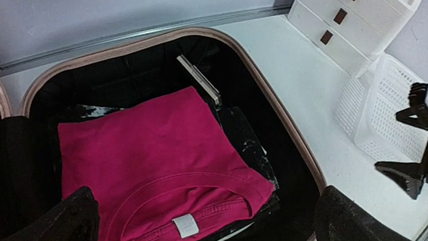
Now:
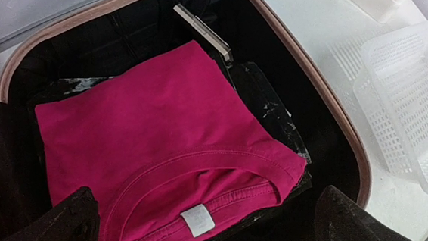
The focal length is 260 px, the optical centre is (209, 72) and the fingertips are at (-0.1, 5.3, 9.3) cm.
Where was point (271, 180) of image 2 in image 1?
[245, 197]
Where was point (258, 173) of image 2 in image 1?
[236, 192]
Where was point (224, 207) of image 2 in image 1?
[207, 217]
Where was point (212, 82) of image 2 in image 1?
[204, 120]
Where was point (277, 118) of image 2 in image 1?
[254, 152]
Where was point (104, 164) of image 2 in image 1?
[113, 176]
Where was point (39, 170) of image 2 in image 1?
[53, 176]
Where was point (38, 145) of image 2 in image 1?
[54, 157]
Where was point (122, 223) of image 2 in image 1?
[123, 224]
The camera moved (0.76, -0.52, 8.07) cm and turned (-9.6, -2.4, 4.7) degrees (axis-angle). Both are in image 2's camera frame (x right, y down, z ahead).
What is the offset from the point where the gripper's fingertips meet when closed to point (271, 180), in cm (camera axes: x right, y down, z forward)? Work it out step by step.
Same point in image 1: (245, 197)
Lens distortion: too large to triangulate
Depth ≈ 23.0 cm
Right of the camera ≈ 5.9 cm
Down from the camera ≈ 10.3 cm
From the fingertips = (right, down, depth) − fingertips = (5.9, 10.3, 23.0) − (-0.1, 5.3, 9.3) = (6.0, 5.0, 13.7) cm
Would closing now pinch that exact spot? no
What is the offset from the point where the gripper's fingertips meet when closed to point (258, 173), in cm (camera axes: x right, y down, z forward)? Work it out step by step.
Same point in image 1: (236, 192)
Lens distortion: too large to triangulate
Depth ≈ 23.8 cm
Right of the camera ≈ 4.8 cm
Down from the camera ≈ 9.9 cm
From the fingertips = (right, down, depth) − fingertips = (4.8, 9.9, 23.8) − (-0.1, 5.3, 9.3) = (4.9, 4.6, 14.5) cm
Would closing now pinch that exact spot? no
